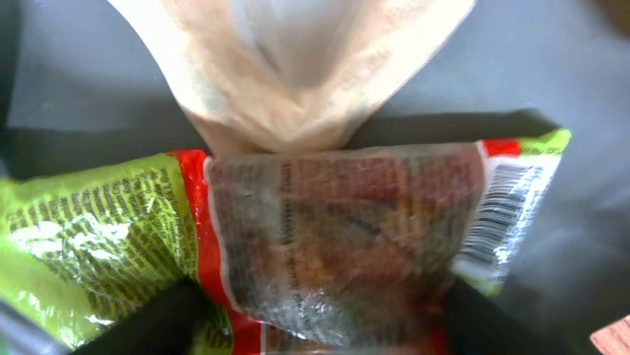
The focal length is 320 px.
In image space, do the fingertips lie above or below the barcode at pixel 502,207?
below
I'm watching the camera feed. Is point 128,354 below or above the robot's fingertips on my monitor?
below
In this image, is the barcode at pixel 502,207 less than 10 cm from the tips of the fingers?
yep
